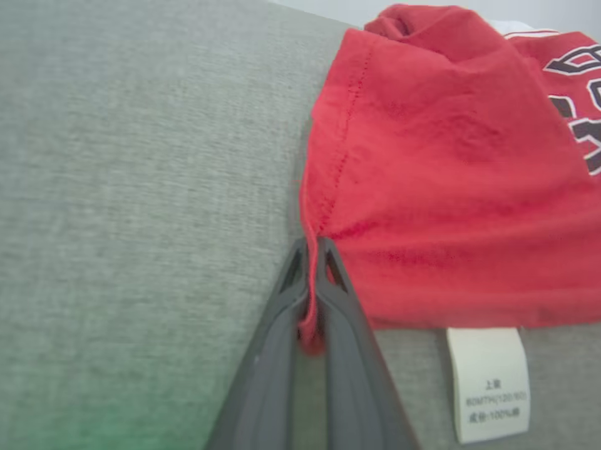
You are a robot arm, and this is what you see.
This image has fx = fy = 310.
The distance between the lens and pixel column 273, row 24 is 220 millimetres.
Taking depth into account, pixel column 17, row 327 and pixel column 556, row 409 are 169 millimetres apart.
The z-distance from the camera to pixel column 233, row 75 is 156 millimetres.
